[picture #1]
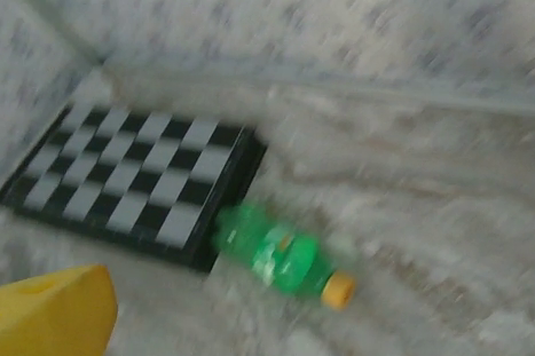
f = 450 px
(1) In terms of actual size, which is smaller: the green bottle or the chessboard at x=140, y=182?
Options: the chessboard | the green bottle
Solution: the green bottle
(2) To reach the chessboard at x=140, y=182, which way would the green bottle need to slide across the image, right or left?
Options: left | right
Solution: left
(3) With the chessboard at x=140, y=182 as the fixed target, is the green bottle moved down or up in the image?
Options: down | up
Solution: up
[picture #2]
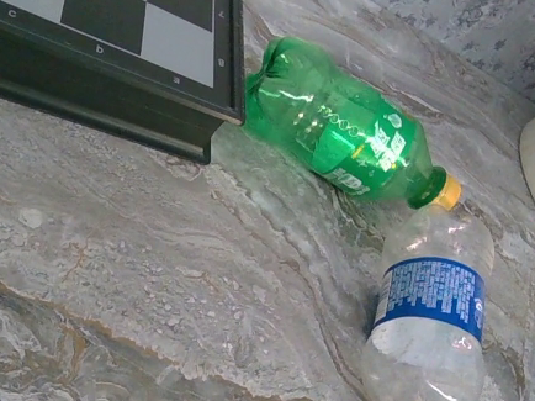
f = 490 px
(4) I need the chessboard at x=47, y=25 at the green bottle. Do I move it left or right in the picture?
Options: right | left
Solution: right
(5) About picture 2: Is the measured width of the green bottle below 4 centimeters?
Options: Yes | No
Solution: No
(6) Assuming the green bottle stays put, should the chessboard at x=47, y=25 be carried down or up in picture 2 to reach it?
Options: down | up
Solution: down
